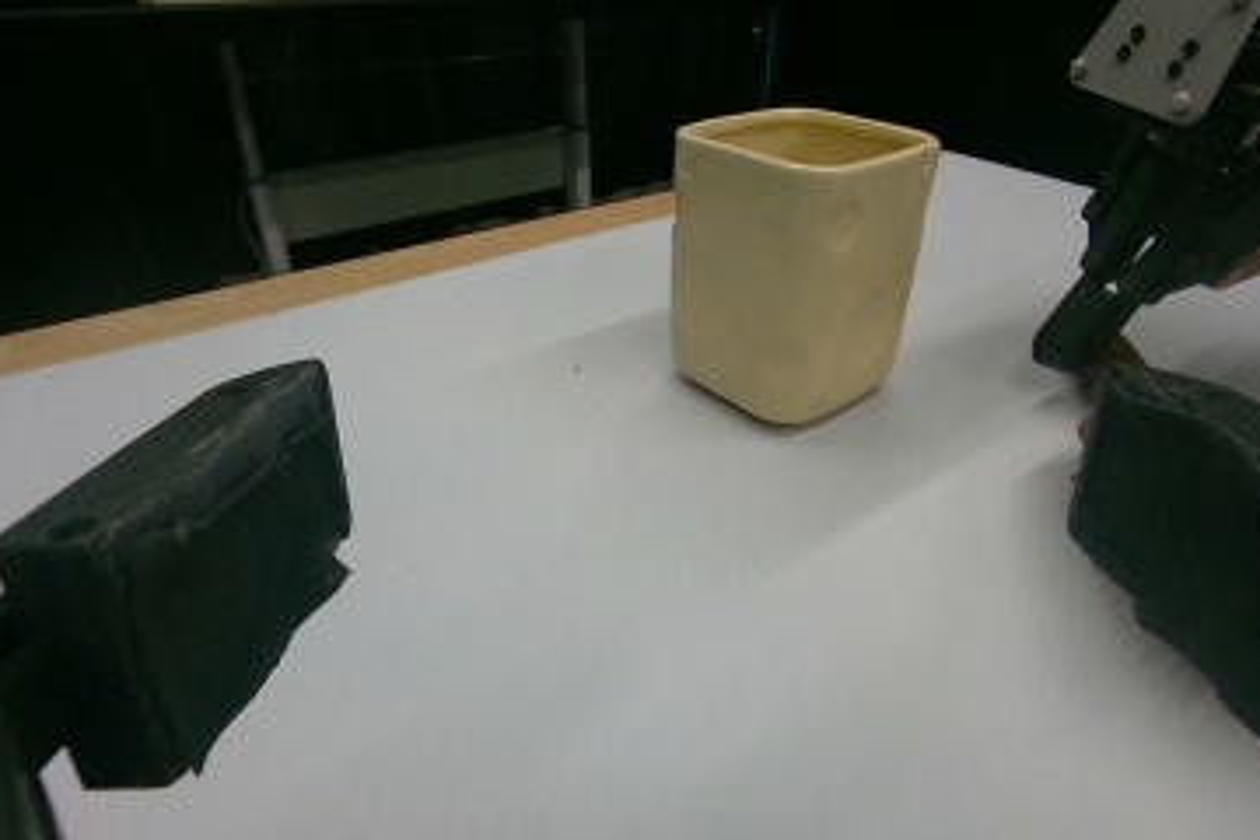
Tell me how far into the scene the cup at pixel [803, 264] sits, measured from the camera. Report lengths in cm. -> Somewhere near 27 cm.
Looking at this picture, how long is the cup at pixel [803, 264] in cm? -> It measures roughly 14 cm.
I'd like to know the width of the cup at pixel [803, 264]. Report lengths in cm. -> Close to 10 cm.
